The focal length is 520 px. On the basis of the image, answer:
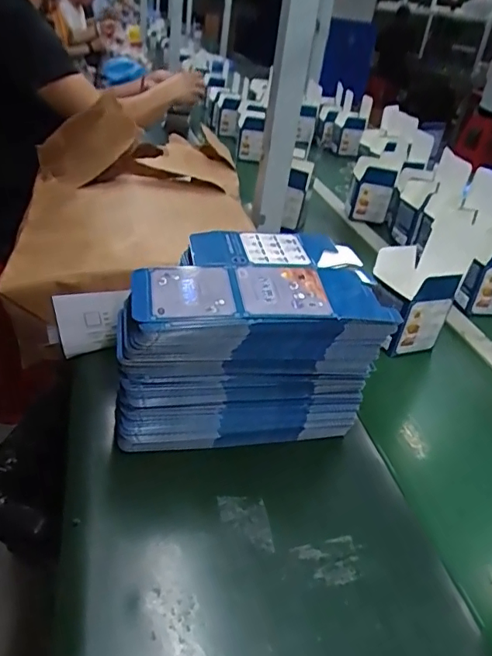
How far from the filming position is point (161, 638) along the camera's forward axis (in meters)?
0.371

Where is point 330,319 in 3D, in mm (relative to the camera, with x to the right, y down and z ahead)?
(75, -8, 468)

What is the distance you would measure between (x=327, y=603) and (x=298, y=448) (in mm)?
197

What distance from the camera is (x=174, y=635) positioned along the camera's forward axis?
1.232 ft

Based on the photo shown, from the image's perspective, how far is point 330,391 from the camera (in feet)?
1.717

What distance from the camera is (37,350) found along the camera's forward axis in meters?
0.619

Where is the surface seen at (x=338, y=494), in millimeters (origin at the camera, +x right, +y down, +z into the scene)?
(105, 188, 591)

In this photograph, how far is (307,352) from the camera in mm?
488

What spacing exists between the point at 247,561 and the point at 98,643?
0.128 meters

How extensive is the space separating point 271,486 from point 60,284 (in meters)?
0.324

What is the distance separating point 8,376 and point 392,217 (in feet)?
3.719

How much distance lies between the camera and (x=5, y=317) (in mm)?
1483

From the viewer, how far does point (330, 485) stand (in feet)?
1.942

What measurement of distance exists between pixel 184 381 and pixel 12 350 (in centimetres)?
120.0

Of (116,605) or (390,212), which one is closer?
(116,605)

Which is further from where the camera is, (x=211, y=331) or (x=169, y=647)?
(x=211, y=331)

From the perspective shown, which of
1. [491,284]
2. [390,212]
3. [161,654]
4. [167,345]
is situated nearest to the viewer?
[161,654]

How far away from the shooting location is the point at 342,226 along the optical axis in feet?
4.062

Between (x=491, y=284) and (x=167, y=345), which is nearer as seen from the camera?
(x=167, y=345)

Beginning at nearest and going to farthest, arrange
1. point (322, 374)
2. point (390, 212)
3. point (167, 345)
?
point (167, 345) → point (322, 374) → point (390, 212)

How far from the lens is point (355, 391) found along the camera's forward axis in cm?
53.2

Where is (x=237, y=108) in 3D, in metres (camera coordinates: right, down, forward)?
(-0.022, -0.598, 1.422)

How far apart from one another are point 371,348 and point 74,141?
0.568 m
